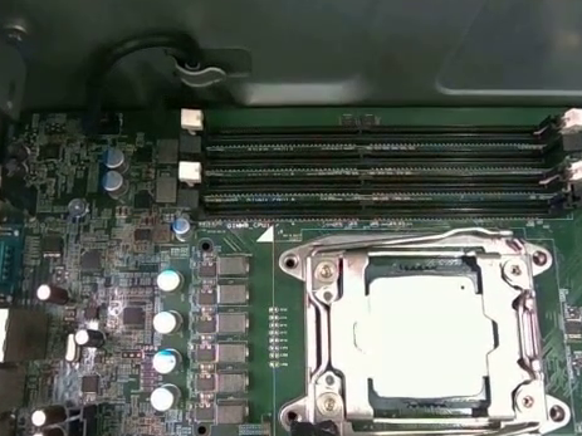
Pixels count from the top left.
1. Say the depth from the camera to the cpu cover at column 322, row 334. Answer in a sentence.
The cpu cover at column 322, row 334 has a depth from the camera of 176 mm.
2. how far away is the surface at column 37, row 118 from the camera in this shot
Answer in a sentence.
The surface at column 37, row 118 sits 200 mm from the camera.
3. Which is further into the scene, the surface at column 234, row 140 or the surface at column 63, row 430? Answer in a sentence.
Out of the surface at column 234, row 140 and the surface at column 63, row 430, the one further from the camera is the surface at column 234, row 140.
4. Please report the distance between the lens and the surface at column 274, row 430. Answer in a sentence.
Along the camera's viewing axis, the surface at column 274, row 430 is 172 mm out.
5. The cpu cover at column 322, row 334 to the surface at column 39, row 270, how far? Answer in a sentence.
The surface at column 39, row 270 lies at a distance from the cpu cover at column 322, row 334 of about 109 mm.
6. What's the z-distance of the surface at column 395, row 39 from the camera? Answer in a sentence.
In this image, the depth of the surface at column 395, row 39 is roughly 165 mm.
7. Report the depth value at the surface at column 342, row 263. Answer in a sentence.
The camera's distance to the surface at column 342, row 263 comes out to 183 mm.
